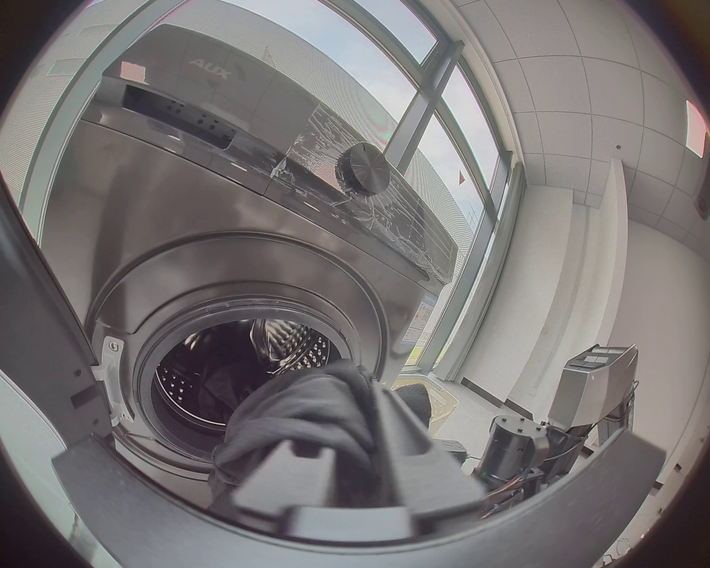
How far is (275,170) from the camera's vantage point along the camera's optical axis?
143mm

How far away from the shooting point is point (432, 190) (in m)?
1.272

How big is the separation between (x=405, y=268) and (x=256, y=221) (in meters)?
0.212

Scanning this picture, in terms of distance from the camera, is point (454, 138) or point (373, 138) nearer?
point (373, 138)

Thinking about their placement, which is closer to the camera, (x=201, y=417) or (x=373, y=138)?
(x=201, y=417)

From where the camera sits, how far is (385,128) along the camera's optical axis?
0.927 meters

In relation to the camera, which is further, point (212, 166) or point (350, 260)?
point (350, 260)

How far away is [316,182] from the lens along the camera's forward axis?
16.6 centimetres

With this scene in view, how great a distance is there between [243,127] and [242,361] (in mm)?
469

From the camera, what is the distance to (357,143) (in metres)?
0.182

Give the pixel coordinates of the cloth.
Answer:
(304, 415)

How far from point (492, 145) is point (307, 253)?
2.637 metres

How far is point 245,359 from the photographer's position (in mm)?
431

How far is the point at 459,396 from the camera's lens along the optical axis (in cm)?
165.7

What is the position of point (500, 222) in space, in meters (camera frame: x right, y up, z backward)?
(1.756, 0.735, -1.915)

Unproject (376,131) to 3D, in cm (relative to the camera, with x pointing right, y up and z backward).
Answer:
(12.4, 86.0, -91.0)

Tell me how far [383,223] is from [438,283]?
0.201m

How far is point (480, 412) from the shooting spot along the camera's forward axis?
1419 mm
